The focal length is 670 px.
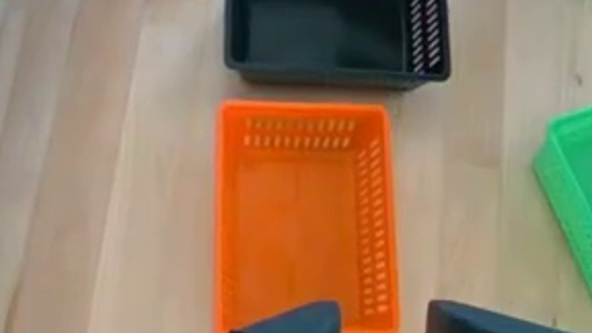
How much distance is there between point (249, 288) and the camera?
0.460 m

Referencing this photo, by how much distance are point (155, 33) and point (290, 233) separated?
0.182 meters

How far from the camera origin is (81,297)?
447 millimetres

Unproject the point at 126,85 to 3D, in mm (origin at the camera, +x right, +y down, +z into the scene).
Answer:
(-123, -58, 497)

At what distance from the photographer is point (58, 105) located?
0.486 metres

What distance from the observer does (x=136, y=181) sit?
18.73 inches

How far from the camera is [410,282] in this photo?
476 millimetres

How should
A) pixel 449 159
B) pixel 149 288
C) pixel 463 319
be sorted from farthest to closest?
pixel 449 159 > pixel 149 288 > pixel 463 319

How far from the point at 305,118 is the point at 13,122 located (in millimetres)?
206

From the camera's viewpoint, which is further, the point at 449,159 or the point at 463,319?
the point at 449,159

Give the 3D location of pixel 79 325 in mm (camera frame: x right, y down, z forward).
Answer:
(-144, 107, 441)

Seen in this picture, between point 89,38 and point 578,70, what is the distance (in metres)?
0.388

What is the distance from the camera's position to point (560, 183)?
1.551ft

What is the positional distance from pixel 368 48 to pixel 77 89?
221 mm

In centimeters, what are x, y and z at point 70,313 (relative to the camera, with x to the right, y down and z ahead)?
(-15.0, 9.9, 44.3)

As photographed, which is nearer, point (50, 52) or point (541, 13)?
point (50, 52)

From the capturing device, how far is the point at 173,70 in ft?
1.657

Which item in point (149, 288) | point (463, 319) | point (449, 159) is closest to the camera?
point (463, 319)

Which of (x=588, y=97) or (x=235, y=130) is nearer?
(x=235, y=130)

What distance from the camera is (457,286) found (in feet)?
1.574

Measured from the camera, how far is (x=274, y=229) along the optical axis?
0.476 metres

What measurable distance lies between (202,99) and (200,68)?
0.97 inches

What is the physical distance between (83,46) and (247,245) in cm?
19.1
